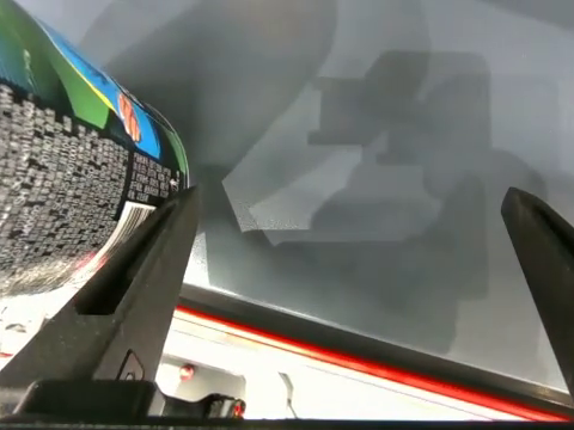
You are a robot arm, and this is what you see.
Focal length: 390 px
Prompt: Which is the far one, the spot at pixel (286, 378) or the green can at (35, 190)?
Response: The spot at pixel (286, 378).

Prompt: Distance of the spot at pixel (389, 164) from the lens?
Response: 15.0 cm.

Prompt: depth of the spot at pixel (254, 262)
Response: 14.6 cm.

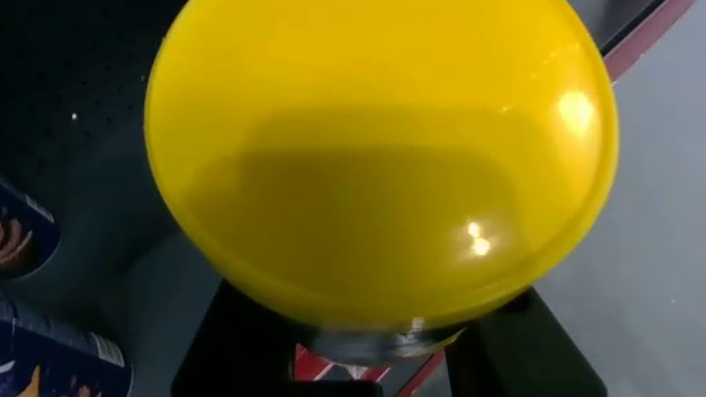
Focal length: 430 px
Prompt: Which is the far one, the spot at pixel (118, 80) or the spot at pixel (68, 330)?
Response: The spot at pixel (118, 80).

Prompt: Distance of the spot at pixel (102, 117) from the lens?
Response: 42.0 cm.

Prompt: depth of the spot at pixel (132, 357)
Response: 31.6 cm.

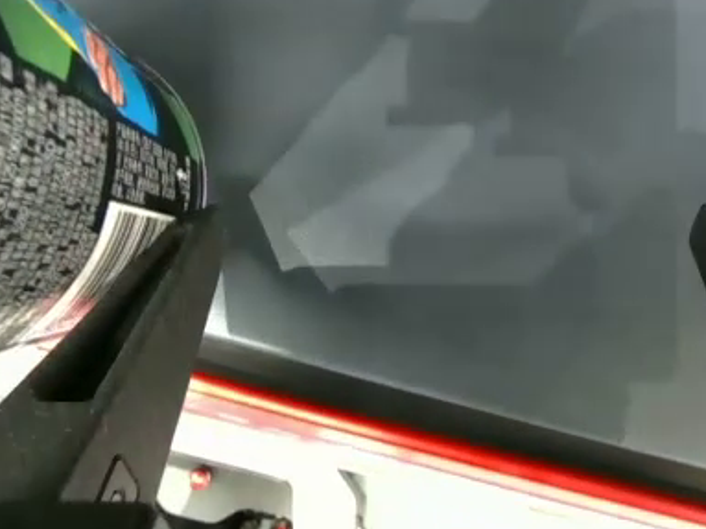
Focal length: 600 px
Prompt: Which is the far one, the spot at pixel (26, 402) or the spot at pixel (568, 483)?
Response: The spot at pixel (568, 483).

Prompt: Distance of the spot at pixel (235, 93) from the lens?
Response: 14.7 cm.

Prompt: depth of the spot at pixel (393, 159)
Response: 14.6 cm.

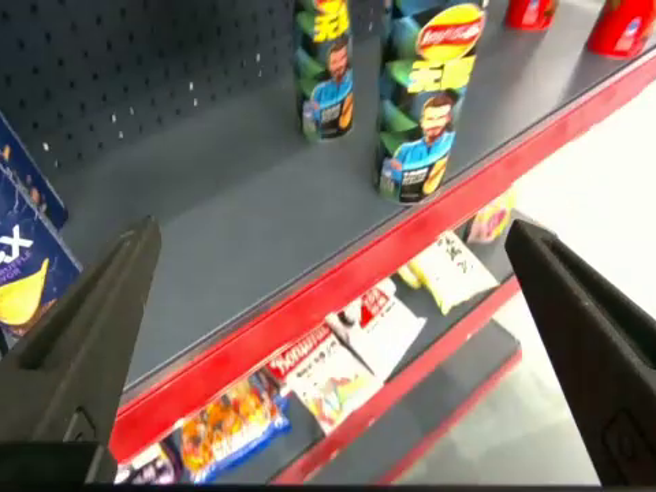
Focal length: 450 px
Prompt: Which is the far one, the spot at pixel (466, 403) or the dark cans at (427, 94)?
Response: The spot at pixel (466, 403).

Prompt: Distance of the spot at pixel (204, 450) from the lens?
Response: 64.3 cm.

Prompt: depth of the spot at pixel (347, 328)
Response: 77.5 cm.

